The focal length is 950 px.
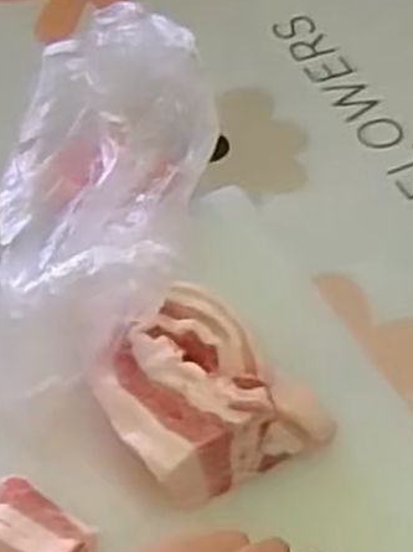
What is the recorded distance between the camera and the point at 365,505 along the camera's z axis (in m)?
0.577

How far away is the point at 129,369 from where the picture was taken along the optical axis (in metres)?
0.534

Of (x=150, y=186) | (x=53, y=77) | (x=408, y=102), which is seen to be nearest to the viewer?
(x=150, y=186)

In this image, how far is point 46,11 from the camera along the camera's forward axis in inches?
32.25

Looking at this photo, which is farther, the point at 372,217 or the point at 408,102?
the point at 408,102

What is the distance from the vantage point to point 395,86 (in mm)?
810

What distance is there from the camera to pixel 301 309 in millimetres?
639

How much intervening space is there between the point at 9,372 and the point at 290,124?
332 mm

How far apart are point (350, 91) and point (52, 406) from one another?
39.4cm

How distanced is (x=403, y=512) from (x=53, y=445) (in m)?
0.214

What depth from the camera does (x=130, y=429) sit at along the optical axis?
51.8 centimetres

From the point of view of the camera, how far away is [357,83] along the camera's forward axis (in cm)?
81.0

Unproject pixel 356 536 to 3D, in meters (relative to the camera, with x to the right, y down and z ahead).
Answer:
(0.087, 0.153, 0.567)

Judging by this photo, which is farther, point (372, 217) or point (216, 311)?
point (372, 217)

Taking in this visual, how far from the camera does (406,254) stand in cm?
70.4

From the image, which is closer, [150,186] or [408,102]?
[150,186]

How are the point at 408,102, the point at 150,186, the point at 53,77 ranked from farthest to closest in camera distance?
the point at 408,102 → the point at 53,77 → the point at 150,186

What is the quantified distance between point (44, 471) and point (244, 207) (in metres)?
0.247

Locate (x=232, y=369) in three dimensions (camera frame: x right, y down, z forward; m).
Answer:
(0.014, 0.053, 0.544)

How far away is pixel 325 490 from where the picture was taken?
57.1 centimetres

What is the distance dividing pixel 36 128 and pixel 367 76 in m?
0.313

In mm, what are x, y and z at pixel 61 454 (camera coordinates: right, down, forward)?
(-86, 105, 555)

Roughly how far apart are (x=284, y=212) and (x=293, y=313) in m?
0.101
